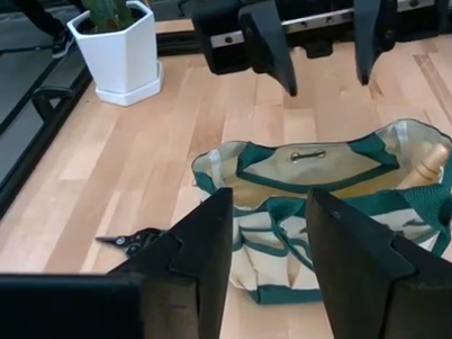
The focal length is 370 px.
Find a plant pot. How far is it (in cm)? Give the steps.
Location: (117, 52)
Opposite edges: (88, 67), (156, 38)
Size in pixels = √((156 − 88)² + (67 − 38)²) = 74 px
True size ≈ 12.7 cm
Depth = focal length × true size ÷ size in pixels = 370 × 12.7 ÷ 74 = 63.5 cm
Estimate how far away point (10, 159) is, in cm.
202.3
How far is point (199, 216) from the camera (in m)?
0.083
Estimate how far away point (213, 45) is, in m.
0.298
